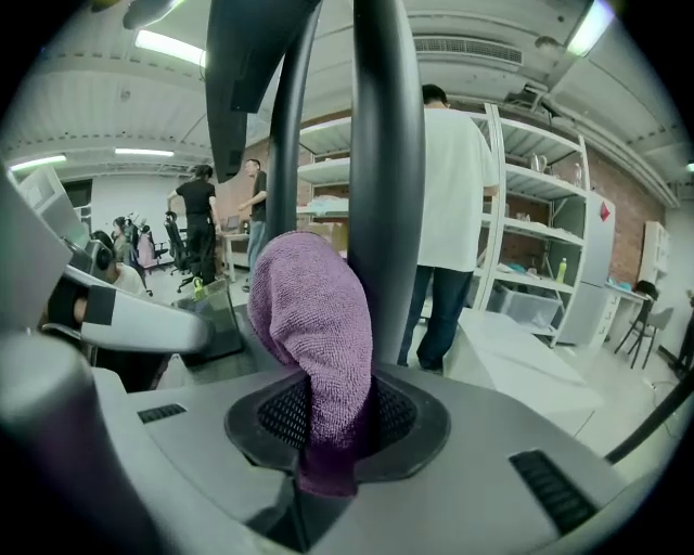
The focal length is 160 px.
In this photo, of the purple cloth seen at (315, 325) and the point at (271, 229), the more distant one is the point at (271, 229).
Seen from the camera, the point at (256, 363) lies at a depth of 202 mm.
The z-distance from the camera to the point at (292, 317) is 95 mm.
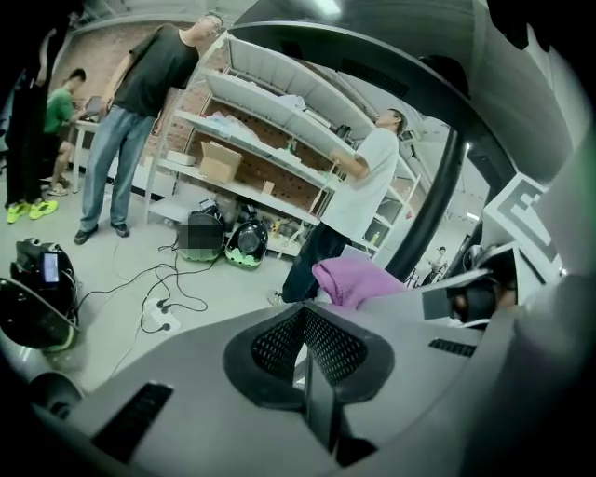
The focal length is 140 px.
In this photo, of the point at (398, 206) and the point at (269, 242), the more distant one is the point at (398, 206).
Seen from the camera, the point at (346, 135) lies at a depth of 1286 mm.
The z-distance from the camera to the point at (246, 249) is 1092 mm.
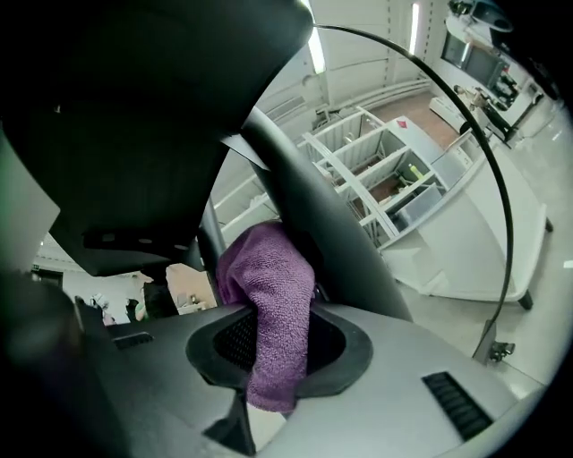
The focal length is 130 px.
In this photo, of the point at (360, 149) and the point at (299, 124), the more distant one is the point at (299, 124).
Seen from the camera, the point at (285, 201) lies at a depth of 102 mm.
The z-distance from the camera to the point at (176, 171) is 126 mm.
